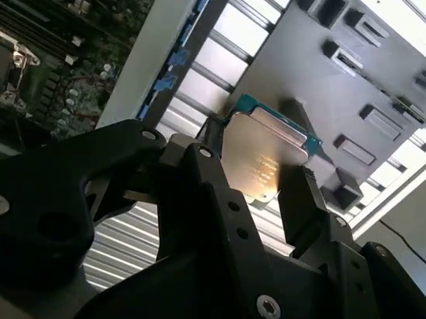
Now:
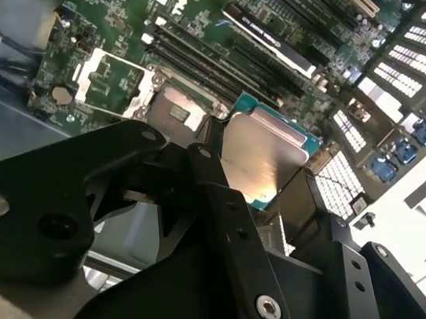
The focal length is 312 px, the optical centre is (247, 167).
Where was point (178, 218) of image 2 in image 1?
on the gripper
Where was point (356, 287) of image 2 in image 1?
on the gripper
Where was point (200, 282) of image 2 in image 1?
on the gripper
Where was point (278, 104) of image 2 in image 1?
[76, 42]
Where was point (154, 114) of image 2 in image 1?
out of view
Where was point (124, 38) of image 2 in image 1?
out of view
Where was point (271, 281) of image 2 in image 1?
on the gripper
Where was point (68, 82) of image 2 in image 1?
out of view
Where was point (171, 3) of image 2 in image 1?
out of view
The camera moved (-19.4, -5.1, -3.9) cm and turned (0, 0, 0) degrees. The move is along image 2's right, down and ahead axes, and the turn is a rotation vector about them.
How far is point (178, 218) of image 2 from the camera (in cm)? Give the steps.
Same point in image 1: it moves with the camera, so can't triangulate
Depth by eye ≈ 9.7 cm
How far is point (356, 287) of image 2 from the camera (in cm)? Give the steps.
Same point in image 1: it moves with the camera, so can't triangulate
Depth by eye ≈ 8.1 cm
